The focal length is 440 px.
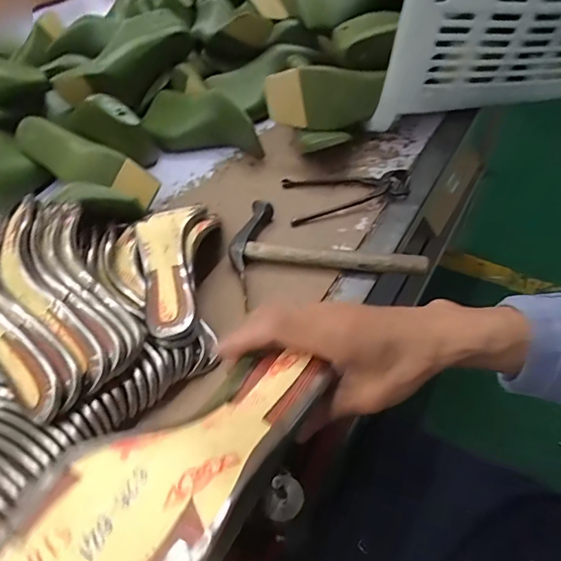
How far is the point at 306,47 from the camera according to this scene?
72.4 centimetres

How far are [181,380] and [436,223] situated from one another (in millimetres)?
928

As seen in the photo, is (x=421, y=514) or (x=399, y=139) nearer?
(x=421, y=514)

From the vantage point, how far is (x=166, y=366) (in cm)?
41.0

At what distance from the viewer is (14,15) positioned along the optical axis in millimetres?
993

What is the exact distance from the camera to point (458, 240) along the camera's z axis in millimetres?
1298

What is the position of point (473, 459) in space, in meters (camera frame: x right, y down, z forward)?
(0.254, 0.236, 0.565)

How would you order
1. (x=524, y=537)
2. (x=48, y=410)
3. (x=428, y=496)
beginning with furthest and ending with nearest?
1. (x=428, y=496)
2. (x=524, y=537)
3. (x=48, y=410)

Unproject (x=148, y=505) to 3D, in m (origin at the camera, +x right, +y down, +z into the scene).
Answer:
(-0.052, 0.089, 0.174)

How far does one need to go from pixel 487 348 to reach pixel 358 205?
0.32 metres

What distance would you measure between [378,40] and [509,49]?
0.557 feet

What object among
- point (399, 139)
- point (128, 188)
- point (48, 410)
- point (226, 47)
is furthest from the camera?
point (226, 47)

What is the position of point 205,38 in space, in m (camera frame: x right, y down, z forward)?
(-0.126, -0.409, 0.759)

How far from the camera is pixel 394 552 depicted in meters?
0.49

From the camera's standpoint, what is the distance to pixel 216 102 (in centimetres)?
62.3

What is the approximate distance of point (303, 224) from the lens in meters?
0.57

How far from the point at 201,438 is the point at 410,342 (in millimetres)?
142

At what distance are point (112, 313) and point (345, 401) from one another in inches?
9.68

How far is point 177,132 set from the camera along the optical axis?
0.68 metres

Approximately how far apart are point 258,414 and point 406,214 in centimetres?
40.3

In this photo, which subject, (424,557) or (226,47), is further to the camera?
(226,47)

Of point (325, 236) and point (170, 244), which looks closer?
point (170, 244)

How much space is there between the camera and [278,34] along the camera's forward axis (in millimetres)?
754
